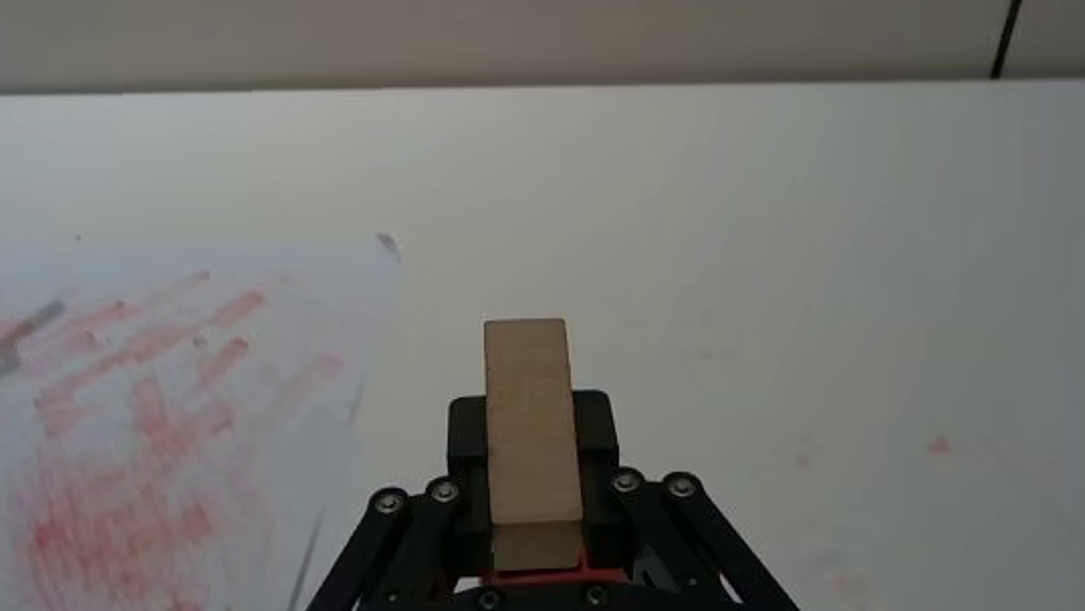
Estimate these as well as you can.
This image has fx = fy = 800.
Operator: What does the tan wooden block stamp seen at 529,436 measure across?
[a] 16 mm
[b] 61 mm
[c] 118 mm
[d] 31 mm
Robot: a
